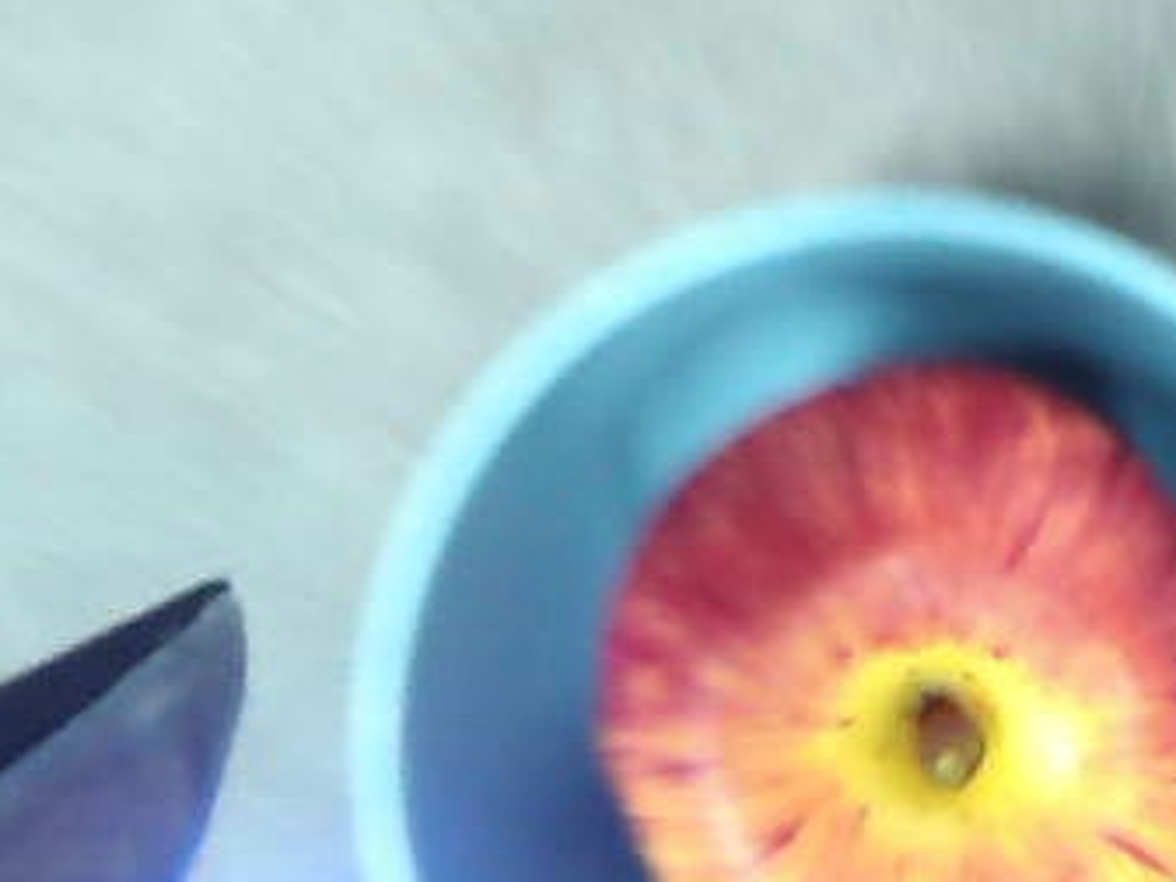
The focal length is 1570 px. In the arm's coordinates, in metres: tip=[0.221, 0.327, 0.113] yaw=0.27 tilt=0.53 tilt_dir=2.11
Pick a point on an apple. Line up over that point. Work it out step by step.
Apple: at (925, 694)
Where the gripper would land: (877, 655)
Offset right in the picture ≈ 0.005 m
Offset up in the picture ≈ -0.004 m
Picture right, in the arm's axes = (cos(yaw), sin(yaw)) = (cos(0.27), sin(0.27)) = (0.964, 0.267)
Picture up, in the arm's axes = (-sin(yaw), cos(yaw)) = (-0.267, 0.964)
Move = offset right * picture right + offset up * picture up = 0.005 * (0.964, 0.267) + (-0.004) * (-0.267, 0.964) = (0.006, -0.003) m
New position = tip + move = (0.221, 0.327) + (0.006, -0.003) = (0.227, 0.324) m
Length of the move = sqrt(0.006^2 + (-0.003)^2) = 0.007 m
Lined up before the move (within 0.02 m)? 0.007 < 0.02, so yes
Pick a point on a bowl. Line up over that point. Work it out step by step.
Bowl: at (502, 673)
Where the gripper would land: (877, 655)
Offset right in the picture ≈ -0.051 m
Offset up in the picture ≈ -0.006 m
Picture right, in the arm's axes = (cos(yaw), sin(yaw)) = (cos(0.27), sin(0.27)) = (0.964, 0.267)
Picture up, in the arm's axes = (-sin(yaw), cos(yaw)) = (-0.267, 0.964)
Move = offset right * picture right + offset up * picture up = -0.051 * (0.964, 0.267) + (-0.006) * (-0.267, 0.964) = (-0.048, -0.019) m
New position = tip + move = (0.221, 0.327) + (-0.048, -0.019) = (0.173, 0.308) m
Length of the move = sqrt((-0.048)^2 + (-0.019)^2) = 0.052 m
Lined up before the move (within 0.02 m)? 0.052 >= 0.02, so no
